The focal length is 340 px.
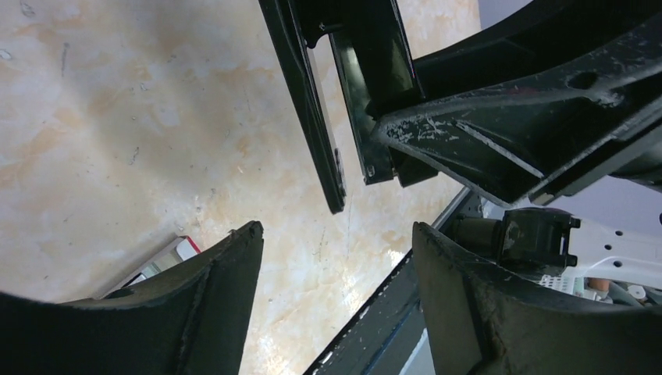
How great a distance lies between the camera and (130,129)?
192 millimetres

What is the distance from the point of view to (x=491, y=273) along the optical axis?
0.090 m

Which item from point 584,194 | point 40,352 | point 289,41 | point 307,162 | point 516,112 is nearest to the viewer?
point 40,352

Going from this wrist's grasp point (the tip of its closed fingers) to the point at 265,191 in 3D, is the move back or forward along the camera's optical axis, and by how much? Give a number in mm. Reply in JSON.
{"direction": "forward", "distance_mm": 114}

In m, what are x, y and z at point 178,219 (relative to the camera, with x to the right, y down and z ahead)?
(-0.101, 0.020, 0.215)

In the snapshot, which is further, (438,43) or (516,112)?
(438,43)

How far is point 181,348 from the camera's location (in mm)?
70

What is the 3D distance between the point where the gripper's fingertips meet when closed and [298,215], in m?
0.144

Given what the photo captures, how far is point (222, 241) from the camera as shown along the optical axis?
117 millimetres

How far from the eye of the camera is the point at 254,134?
0.254m

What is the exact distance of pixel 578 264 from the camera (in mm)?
373

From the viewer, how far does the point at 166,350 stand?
64 millimetres

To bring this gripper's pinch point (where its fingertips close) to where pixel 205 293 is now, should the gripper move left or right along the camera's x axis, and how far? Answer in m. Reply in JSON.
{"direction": "left", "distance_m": 0.032}

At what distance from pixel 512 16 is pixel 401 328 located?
35.8 cm

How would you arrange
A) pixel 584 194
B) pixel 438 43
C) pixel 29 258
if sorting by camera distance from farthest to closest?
pixel 584 194 → pixel 438 43 → pixel 29 258

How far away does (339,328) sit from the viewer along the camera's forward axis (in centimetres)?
33.6

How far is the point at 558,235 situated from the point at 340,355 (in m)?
0.287

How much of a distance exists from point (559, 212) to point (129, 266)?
0.445 m

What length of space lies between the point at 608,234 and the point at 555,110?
32.8 centimetres

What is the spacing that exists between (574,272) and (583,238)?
0.131 feet

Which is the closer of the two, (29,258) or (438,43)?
(29,258)

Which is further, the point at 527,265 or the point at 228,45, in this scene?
the point at 527,265

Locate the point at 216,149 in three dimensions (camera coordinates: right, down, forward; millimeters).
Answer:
(-82, -26, 231)

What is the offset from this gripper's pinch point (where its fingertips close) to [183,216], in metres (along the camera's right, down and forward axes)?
(-0.099, -0.001, 0.067)

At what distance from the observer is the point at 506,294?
0.238 ft

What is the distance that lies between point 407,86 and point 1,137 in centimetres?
18.5

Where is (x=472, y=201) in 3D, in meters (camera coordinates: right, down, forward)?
(0.221, 0.023, 0.545)
